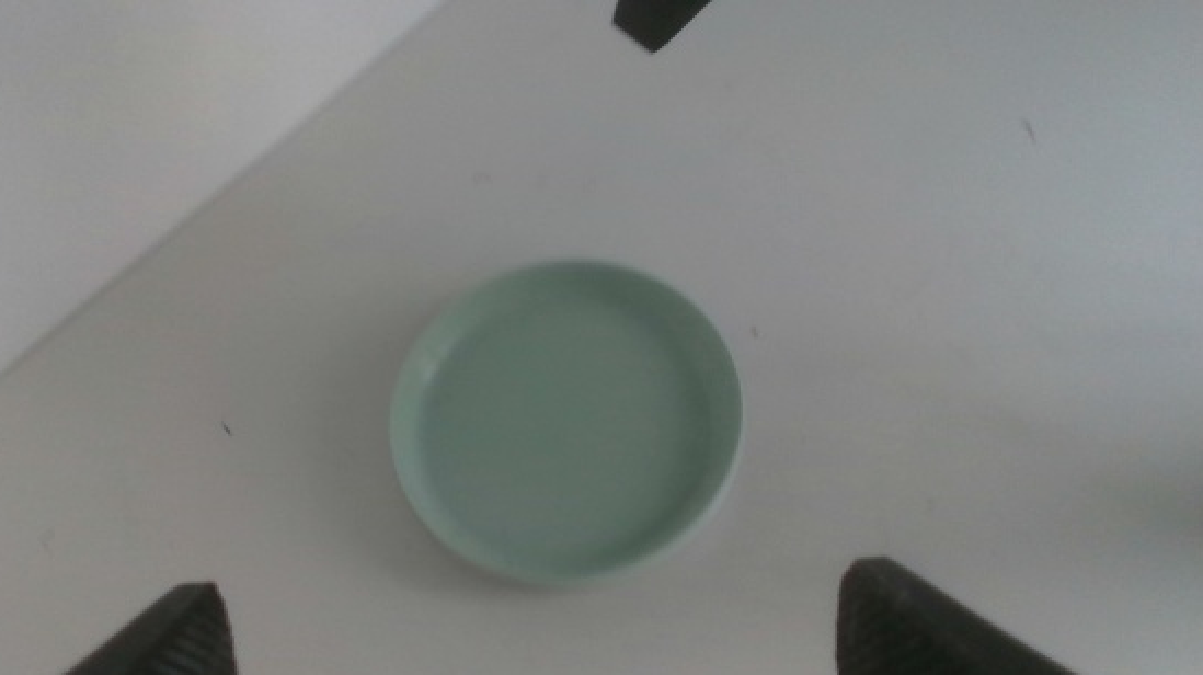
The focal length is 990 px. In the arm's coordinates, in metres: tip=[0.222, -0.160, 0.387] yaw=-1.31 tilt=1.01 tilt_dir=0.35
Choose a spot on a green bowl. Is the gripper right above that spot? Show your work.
Green bowl: at (568, 417)
Spot straight below the gripper: below the image
Offset right in the image ≈ -0.025 m
Offset up in the image ≈ 0.267 m
Image right, in the arm's axes = (cos(yaw), sin(yaw)) = (cos(-1.31), sin(-1.31)) = (0.258, -0.966)
Image up, in the arm's axes = (-sin(yaw), cos(yaw)) = (0.966, 0.258)
Move = offset right × image right + offset up × image up = -0.025 × (0.258, -0.966) + 0.267 × (0.966, 0.258) = (0.251, 0.093) m
New position = tip + move = (0.222, -0.160) + (0.251, 0.093) = (0.473, -0.067) m
Length of the move = √(0.251² + 0.093²) = 0.268 m
Lined up (within 0.02 m)? 0.268 ≥ 0.02, so no
